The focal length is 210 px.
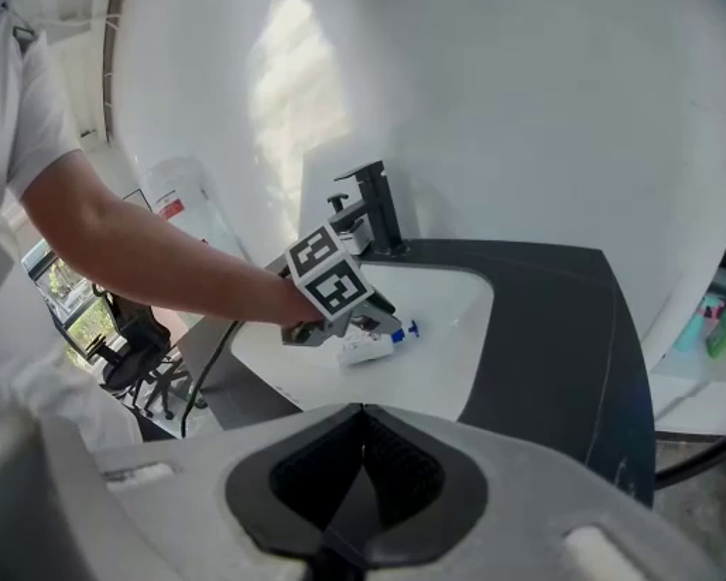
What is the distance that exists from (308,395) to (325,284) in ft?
0.653

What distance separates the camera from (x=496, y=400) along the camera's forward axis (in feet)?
0.534

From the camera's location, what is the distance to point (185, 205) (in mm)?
758

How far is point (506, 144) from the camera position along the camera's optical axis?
10.37 inches

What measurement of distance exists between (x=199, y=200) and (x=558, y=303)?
1.244 m

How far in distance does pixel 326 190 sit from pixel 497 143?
1.281 feet

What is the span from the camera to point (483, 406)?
16.3cm

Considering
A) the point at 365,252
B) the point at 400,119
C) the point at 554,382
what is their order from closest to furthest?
the point at 554,382 → the point at 400,119 → the point at 365,252

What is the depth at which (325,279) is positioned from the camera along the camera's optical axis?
225mm

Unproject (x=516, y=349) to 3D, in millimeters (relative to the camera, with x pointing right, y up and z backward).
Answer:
(164, -63, -194)

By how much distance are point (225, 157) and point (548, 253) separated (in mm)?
970

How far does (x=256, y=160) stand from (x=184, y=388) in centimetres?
154.4

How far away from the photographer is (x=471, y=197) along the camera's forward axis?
0.349 m

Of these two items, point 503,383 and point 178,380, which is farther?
point 178,380

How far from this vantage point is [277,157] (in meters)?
0.519

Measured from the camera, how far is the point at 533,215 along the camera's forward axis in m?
0.303

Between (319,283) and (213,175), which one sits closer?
(319,283)

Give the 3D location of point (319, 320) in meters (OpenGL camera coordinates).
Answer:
(-0.057, -0.039, -0.279)

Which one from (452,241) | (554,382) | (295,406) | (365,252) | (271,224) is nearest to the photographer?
(554,382)

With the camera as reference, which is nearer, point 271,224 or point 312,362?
point 312,362

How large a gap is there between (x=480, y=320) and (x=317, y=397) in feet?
0.905

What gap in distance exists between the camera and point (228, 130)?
53.4 cm

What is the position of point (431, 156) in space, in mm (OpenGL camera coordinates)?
(123, 243, -341)
